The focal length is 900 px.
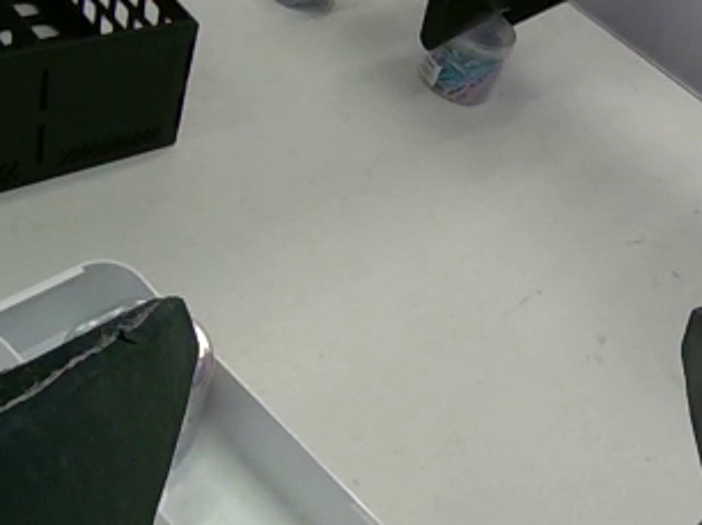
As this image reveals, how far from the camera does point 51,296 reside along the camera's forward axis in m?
0.41

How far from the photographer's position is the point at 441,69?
0.65 meters

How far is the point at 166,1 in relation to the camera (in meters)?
0.50

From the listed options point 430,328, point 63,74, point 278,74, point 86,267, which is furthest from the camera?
point 278,74

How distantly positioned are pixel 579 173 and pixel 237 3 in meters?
0.28

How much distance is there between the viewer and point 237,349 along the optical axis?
464mm

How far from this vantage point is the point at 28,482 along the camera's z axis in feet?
0.34

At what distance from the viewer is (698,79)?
2.738 ft

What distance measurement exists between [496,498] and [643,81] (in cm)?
46.4

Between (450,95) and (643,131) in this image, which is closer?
(450,95)

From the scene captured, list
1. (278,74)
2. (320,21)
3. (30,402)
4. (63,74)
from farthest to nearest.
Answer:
1. (320,21)
2. (278,74)
3. (63,74)
4. (30,402)

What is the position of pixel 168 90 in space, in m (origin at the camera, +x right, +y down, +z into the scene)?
(-0.101, -0.097, 0.520)

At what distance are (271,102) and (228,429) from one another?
26.0 centimetres

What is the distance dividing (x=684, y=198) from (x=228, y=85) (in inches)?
13.63

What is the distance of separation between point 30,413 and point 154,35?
0.41 m

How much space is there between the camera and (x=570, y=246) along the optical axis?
0.59 metres

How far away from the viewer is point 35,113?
0.47m

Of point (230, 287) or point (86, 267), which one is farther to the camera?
point (230, 287)

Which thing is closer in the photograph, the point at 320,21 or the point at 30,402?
the point at 30,402

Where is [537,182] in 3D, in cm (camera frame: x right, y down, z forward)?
(13.3, -5.7, 62.5)

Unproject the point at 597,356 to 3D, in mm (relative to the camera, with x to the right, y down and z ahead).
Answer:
(147, 56, 527)

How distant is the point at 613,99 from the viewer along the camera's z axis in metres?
0.73

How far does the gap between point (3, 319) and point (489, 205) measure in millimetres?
314
